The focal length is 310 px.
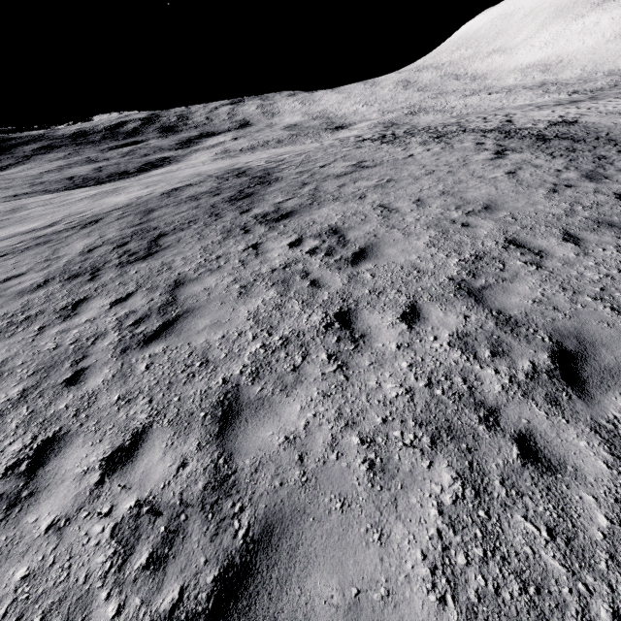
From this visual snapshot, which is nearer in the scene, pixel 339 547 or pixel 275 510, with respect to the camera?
pixel 339 547

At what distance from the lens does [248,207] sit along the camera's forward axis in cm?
1155

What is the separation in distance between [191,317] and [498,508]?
4979 millimetres

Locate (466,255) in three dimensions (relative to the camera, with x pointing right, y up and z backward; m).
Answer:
(3.06, 1.08, -6.10)

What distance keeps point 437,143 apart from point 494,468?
20463 mm

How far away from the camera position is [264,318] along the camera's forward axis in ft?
17.1

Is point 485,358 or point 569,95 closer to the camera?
point 485,358

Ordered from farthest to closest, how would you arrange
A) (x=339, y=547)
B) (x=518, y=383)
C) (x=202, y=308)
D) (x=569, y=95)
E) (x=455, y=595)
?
(x=569, y=95) > (x=202, y=308) > (x=518, y=383) > (x=339, y=547) > (x=455, y=595)

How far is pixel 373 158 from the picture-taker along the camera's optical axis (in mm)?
17031

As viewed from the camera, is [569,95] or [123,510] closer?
[123,510]

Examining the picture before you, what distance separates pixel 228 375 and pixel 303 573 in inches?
94.6

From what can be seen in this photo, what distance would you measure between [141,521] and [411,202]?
948 cm

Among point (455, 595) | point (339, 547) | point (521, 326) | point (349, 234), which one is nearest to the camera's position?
point (455, 595)

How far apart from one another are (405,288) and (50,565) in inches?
211

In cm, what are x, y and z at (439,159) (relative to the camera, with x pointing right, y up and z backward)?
(589, 691, -1422)

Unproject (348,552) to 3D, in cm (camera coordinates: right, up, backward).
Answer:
(30, -187, -240)

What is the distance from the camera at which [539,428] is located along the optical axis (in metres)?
3.01

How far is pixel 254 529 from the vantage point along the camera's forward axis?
2615 mm

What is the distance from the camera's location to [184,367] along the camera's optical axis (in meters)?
4.46

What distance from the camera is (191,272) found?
7258mm

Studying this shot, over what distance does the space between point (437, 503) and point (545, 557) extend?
75 cm

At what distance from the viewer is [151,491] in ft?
9.86

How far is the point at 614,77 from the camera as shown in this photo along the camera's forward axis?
70.8 metres
